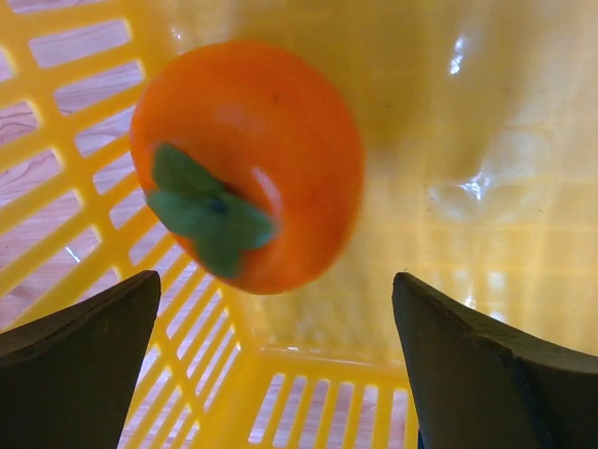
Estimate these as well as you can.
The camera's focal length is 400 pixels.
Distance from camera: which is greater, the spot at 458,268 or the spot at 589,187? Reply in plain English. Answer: Of the two, the spot at 458,268 and the spot at 589,187, the farther is the spot at 458,268.
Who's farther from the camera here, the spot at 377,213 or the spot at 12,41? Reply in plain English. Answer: Of the spot at 377,213 and the spot at 12,41, the one sitting further away is the spot at 377,213.
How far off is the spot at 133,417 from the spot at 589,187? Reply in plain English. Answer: The spot at 133,417 lies at a distance from the spot at 589,187 of about 20.3 centimeters.
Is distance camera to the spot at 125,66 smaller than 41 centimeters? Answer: yes
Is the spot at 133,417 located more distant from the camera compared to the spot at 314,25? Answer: yes
